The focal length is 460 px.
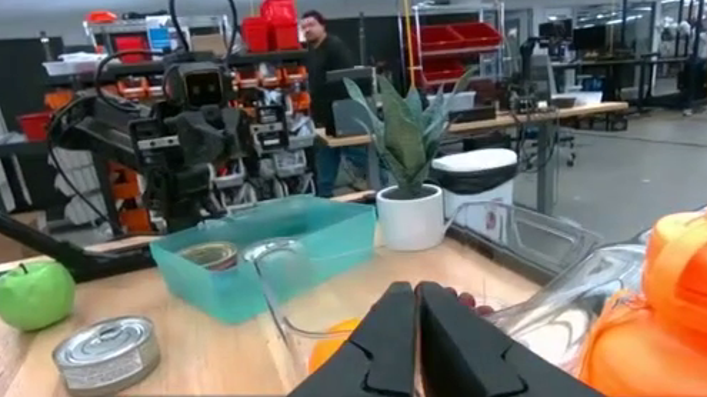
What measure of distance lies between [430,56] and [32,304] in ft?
12.458

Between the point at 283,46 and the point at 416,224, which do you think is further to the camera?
the point at 283,46

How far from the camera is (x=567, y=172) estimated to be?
4.039 m

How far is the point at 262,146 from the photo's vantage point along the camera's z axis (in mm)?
599

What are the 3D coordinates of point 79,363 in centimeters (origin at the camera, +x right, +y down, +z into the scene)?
(-23.7, 14.3, 39.6)

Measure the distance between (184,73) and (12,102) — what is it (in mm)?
3678

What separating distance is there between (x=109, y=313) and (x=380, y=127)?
0.412 metres

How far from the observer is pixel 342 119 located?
2363 millimetres

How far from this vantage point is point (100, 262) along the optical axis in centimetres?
67.3

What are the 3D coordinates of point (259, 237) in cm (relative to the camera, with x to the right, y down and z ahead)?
(-14.2, 6.0, 70.1)

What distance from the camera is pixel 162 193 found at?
670mm

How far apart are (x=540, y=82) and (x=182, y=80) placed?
293.3 cm

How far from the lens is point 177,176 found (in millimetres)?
668

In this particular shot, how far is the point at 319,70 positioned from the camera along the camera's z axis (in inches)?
93.13

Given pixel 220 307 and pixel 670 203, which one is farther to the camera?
pixel 670 203

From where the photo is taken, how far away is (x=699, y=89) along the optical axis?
206.73 inches

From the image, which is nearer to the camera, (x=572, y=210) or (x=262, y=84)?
(x=262, y=84)
